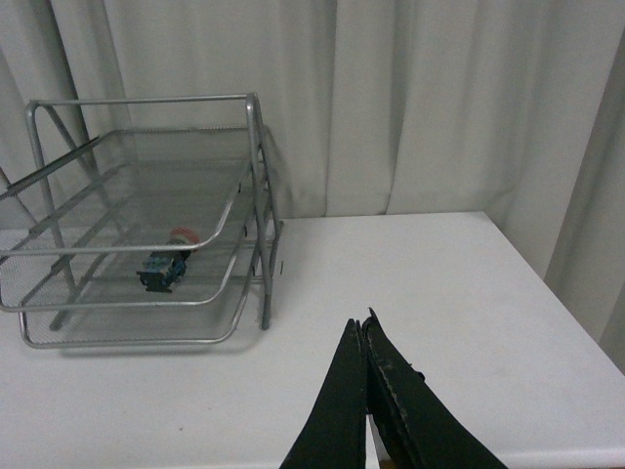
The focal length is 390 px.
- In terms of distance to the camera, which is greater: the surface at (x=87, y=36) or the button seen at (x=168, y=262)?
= surface at (x=87, y=36)
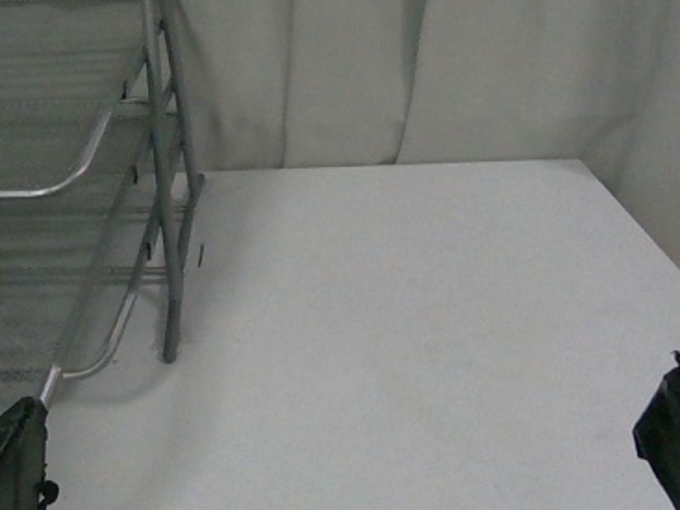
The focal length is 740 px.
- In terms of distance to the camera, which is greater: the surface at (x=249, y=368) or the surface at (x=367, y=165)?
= surface at (x=367, y=165)
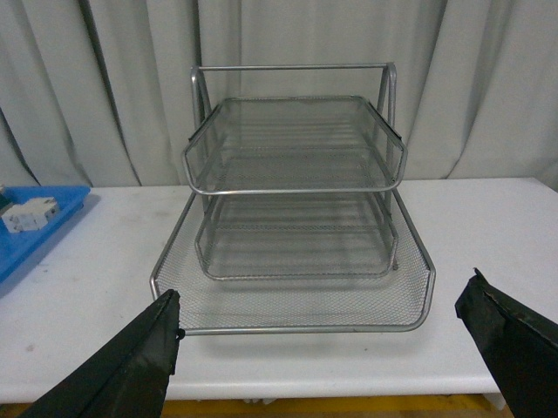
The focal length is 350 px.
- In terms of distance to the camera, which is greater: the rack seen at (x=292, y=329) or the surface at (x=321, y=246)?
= surface at (x=321, y=246)
